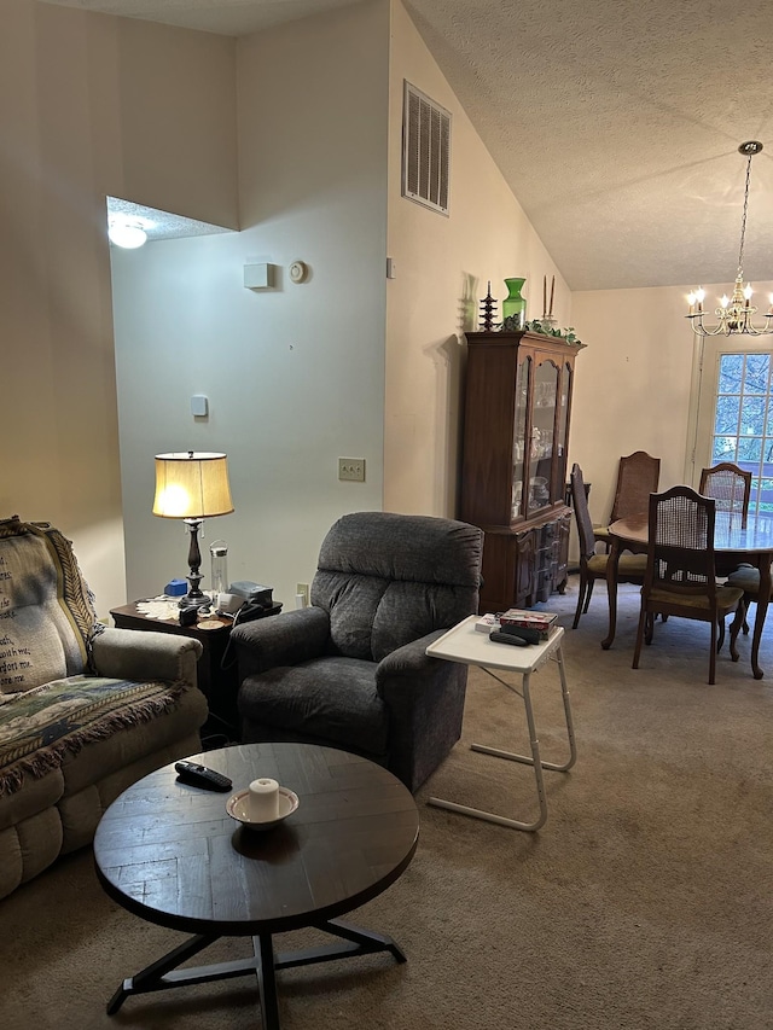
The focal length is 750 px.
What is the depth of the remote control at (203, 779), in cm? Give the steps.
Opposite edges: (174, 768), (232, 788)
Actual size across the view ≈ 15.6 cm
Size in pixels = sqrt((232 - 174)^2 + (788 - 768)^2) = 61 px
Distance from the camera = focal length * actual size / size in pixels = 750 * 15.6 / 61 = 191.8 cm
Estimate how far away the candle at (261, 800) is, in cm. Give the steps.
Opposite edges: (263, 778), (263, 823)
Actual size across the view ≈ 10.3 cm
Size in pixels = 823 - 778 = 45 px
Distance from the camera = focal length * actual size / size in pixels = 750 * 10.3 / 45 = 171.7 cm
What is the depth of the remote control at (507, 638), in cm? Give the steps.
Opposite edges: (489, 633), (528, 645)
Actual size across the view ≈ 14.2 cm
Size in pixels = sqrt((528 - 489)^2 + (645 - 633)^2) = 41 px
Distance from the camera = focal length * actual size / size in pixels = 750 * 14.2 / 41 = 259.8 cm
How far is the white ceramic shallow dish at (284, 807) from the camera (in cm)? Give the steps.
Opposite edges: (226, 811), (298, 806)
Actual size across the view ≈ 17.1 cm
Size in pixels = sqrt((298 - 226)^2 + (811 - 806)^2) = 72 px
Distance from the camera = focal length * actual size / size in pixels = 750 * 17.1 / 72 = 178.1 cm
